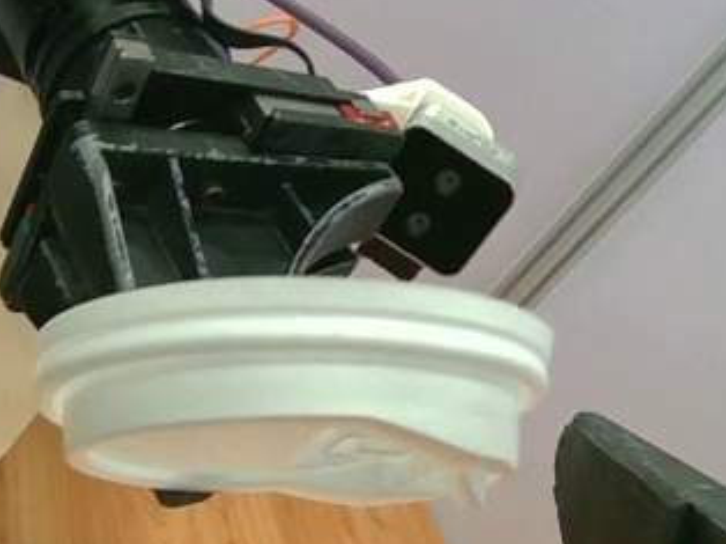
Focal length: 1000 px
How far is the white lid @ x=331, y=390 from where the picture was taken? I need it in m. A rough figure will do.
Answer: Approximately 0.14 m.
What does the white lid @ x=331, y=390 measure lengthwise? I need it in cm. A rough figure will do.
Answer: Approximately 8 cm.
